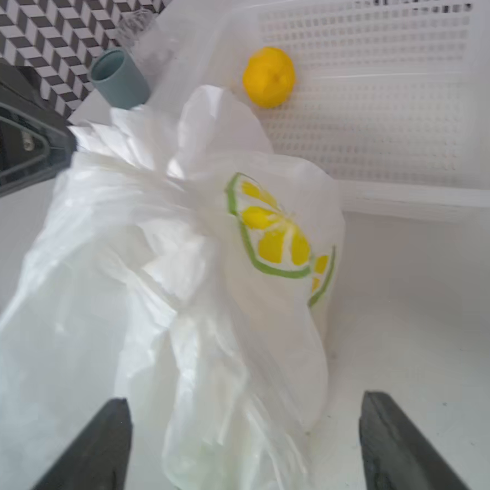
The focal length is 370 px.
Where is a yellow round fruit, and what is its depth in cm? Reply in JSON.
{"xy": [269, 80], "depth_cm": 49.4}
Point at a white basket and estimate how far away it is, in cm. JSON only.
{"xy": [416, 110], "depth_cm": 45.1}
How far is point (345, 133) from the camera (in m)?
0.469
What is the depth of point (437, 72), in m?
0.459
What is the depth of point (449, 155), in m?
0.407
